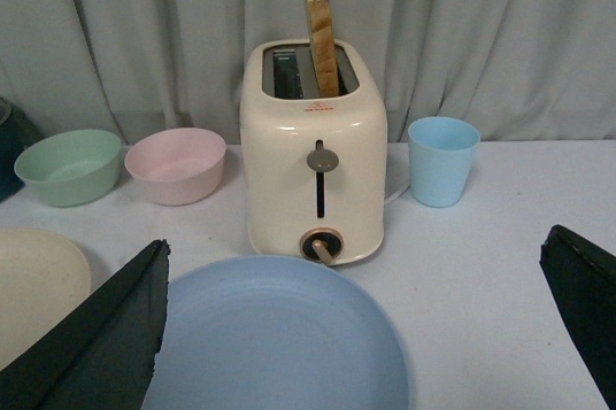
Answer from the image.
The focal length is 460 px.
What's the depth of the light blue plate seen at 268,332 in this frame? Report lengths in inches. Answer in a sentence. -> It's 14.7 inches away.
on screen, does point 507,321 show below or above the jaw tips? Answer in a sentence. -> In the photo, point 507,321 is below the jaw tips.
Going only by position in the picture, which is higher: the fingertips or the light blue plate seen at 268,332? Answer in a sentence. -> The fingertips are higher in the picture.
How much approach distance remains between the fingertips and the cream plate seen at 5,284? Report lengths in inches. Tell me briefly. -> The cream plate seen at 5,284: 8.7 inches.
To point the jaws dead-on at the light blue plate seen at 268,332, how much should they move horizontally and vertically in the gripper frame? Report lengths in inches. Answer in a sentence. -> Adjust 1.4 inches left and 10.0 inches down.
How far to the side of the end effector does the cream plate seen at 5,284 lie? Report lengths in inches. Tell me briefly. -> About 11.2 inches left, I think.
